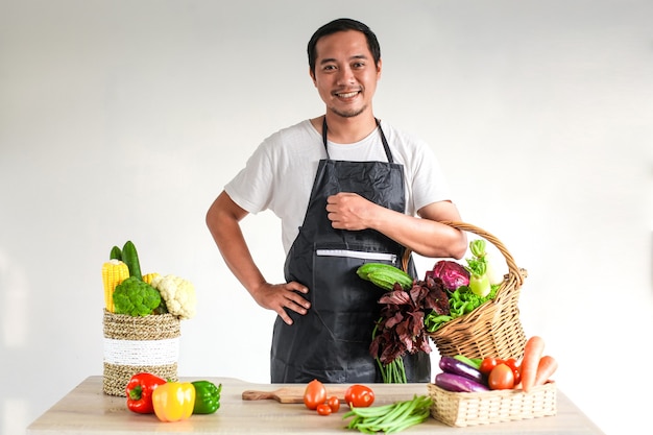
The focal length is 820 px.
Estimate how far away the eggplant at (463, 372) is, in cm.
215.2
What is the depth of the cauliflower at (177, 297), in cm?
240.2
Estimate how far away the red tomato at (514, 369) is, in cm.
222.0
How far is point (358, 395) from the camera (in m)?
2.281
